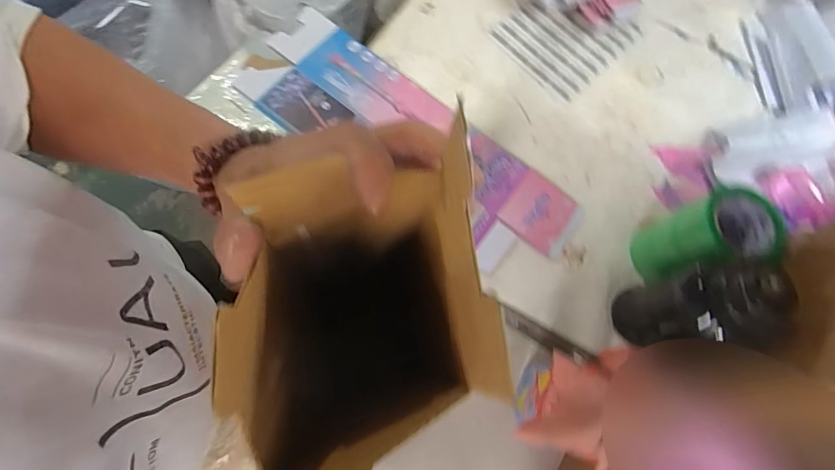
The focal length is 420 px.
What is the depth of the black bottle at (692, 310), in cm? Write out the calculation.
Edges: (612, 302), (795, 307)
Real span ~ 23.0 cm
Span in the image = sqrt((795 - 612)**2 + (307 - 302)**2) = 183 px
Depth = focal length * real span / span in the image = 420 * 23.0 / 183 = 52.8 cm
